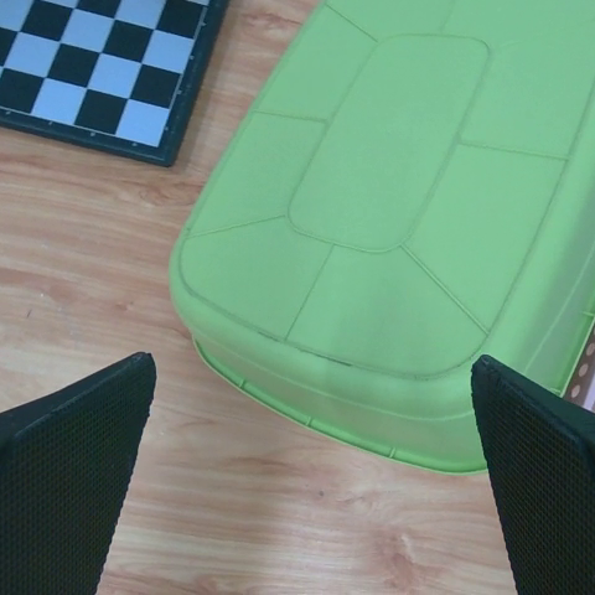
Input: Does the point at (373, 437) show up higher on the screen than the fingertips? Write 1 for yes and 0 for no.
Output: 0.
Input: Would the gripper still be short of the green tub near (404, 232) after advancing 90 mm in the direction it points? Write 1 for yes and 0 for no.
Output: 1
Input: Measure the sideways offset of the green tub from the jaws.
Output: Measured left/right from the fingertips, the green tub sits 46 mm to the right.
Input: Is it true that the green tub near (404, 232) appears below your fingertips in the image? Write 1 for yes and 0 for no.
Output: 0.
